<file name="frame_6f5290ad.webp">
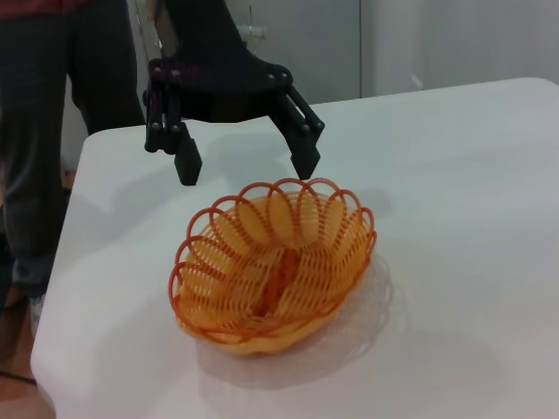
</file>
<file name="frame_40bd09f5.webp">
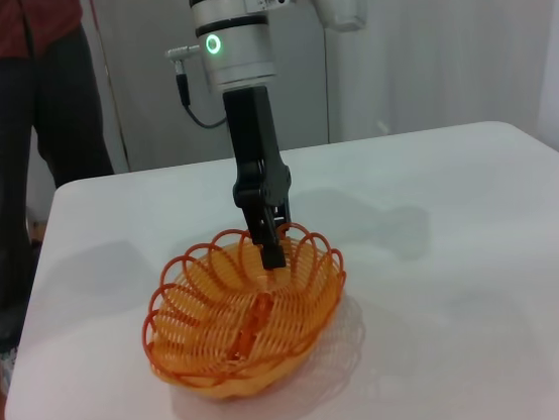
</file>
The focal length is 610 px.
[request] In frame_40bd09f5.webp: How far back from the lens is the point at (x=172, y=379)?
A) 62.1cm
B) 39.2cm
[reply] B)
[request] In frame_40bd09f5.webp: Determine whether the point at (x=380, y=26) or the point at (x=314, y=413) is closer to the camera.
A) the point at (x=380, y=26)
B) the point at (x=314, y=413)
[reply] B)
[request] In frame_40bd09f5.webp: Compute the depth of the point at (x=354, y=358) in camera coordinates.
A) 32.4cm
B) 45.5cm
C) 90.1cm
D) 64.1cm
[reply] B)
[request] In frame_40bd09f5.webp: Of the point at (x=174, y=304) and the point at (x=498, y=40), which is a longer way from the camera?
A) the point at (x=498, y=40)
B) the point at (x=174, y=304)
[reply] A)
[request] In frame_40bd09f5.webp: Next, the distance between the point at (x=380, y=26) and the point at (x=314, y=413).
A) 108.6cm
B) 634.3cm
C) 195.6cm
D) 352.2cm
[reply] A)
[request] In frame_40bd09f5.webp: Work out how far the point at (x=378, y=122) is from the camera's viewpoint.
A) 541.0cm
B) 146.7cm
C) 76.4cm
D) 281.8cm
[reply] B)
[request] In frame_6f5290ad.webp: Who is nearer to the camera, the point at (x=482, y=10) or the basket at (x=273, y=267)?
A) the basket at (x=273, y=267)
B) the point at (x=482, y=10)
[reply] A)
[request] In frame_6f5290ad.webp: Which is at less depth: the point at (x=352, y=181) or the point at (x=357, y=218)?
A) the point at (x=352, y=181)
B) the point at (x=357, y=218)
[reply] B)
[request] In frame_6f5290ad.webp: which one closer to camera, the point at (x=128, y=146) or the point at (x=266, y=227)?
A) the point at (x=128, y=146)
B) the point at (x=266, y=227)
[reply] B)
